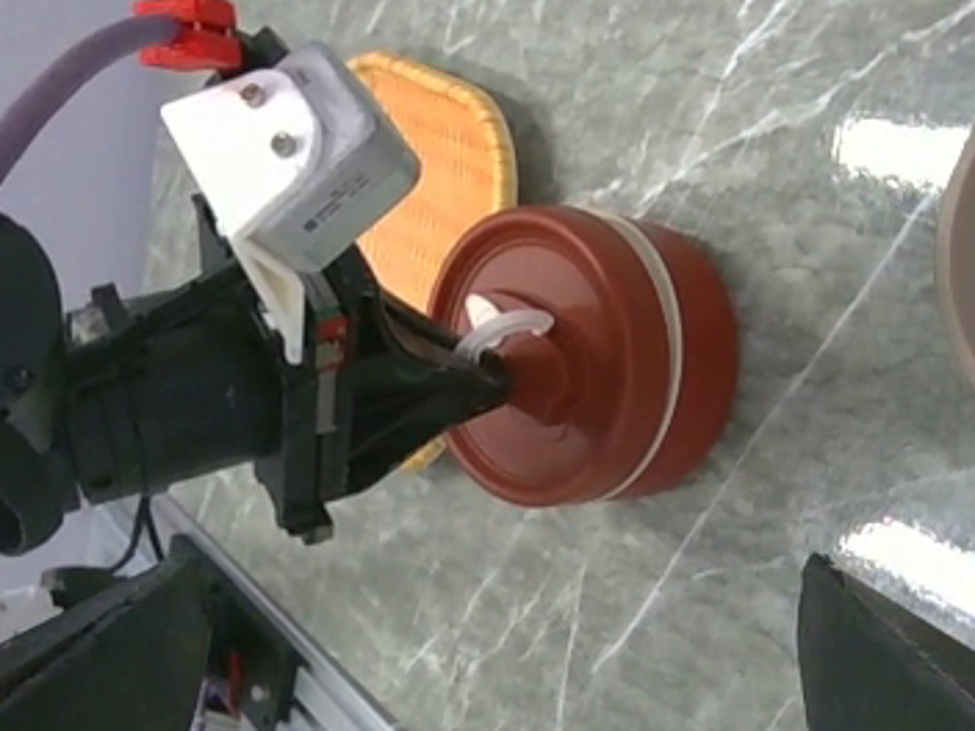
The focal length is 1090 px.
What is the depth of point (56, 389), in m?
0.26
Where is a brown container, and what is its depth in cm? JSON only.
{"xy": [616, 408], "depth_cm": 38.2}
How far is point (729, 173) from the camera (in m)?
0.43
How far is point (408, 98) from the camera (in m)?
0.57
